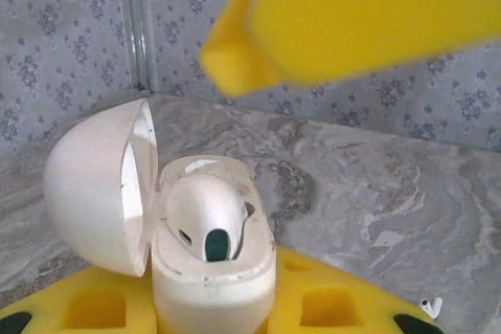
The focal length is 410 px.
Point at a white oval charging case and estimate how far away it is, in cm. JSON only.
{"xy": [108, 208], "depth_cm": 5.5}
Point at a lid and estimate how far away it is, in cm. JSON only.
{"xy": [100, 174], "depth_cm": 5.6}
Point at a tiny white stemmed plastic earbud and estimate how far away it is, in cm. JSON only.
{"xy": [435, 305], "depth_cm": 34.5}
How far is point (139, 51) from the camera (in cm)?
81.5
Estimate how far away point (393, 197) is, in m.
0.478
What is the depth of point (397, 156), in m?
0.554
